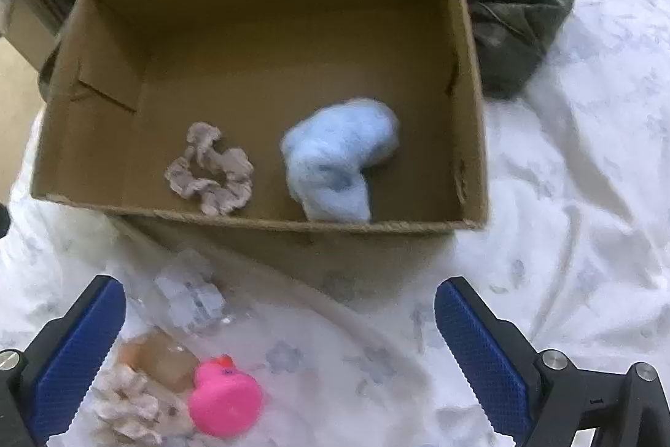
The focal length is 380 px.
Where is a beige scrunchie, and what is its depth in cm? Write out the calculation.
Pixel: (211, 171)
Edge pixels: (194, 202), (230, 148)
Size in pixels = √((230 − 194)² + (202 − 148)²) = 65 px
Physical size ≈ 5.1 cm
Distance = focal length × physical size / size in pixels = 380 × 5.1 / 65 = 29.8 cm
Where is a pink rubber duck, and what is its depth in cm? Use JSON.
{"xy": [223, 402], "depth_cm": 18.4}
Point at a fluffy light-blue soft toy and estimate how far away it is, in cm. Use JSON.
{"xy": [339, 159], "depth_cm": 17.9}
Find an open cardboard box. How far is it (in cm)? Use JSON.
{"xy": [469, 91], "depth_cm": 16.4}
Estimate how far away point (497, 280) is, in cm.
20.4
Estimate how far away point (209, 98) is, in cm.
31.5
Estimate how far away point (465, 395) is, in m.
0.165
